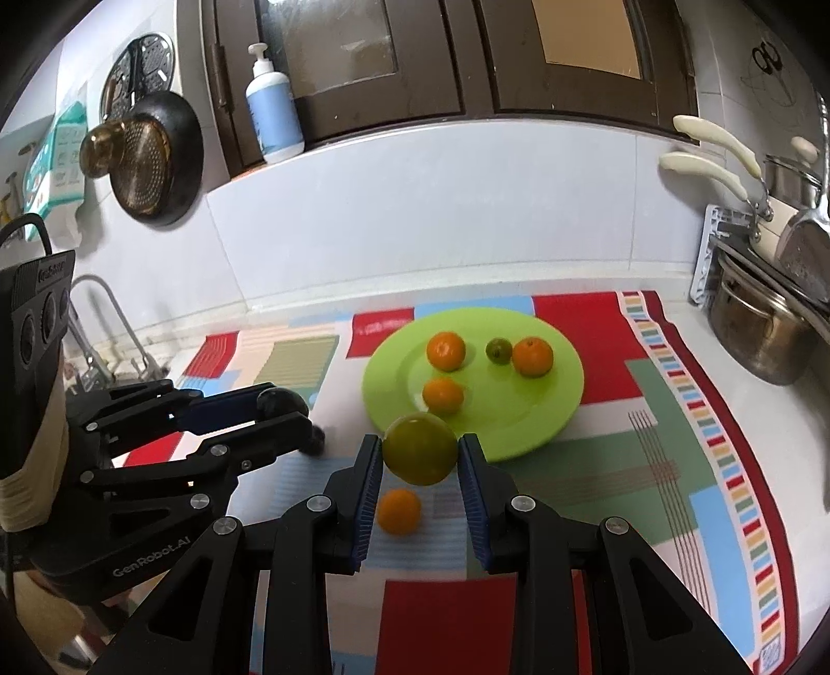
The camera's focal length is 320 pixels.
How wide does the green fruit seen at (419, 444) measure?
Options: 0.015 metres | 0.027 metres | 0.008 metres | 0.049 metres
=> 0.027 metres
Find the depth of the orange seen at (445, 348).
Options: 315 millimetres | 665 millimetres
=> 315 millimetres
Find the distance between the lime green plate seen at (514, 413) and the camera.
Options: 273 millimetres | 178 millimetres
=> 273 millimetres
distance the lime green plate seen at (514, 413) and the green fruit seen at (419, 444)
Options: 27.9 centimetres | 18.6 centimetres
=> 18.6 centimetres
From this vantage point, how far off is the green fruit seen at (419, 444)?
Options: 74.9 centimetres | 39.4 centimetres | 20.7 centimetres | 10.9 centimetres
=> 10.9 centimetres
